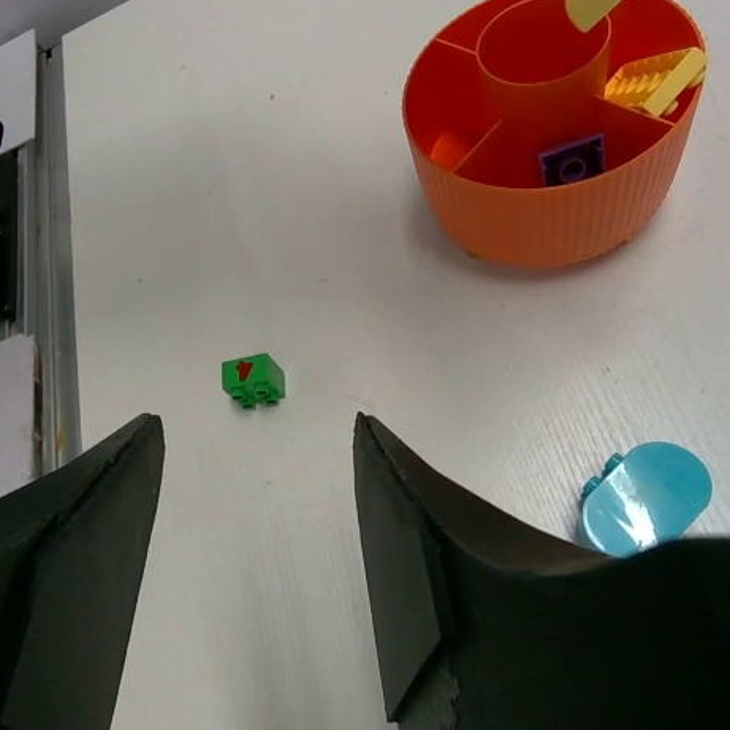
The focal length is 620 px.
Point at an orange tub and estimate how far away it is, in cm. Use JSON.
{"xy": [545, 87], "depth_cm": 29.5}
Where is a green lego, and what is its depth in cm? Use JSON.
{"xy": [254, 380], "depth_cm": 38.6}
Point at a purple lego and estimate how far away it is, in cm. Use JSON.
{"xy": [577, 160], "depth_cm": 31.6}
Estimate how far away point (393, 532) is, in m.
0.098
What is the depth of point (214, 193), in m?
0.510
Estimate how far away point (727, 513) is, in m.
0.298
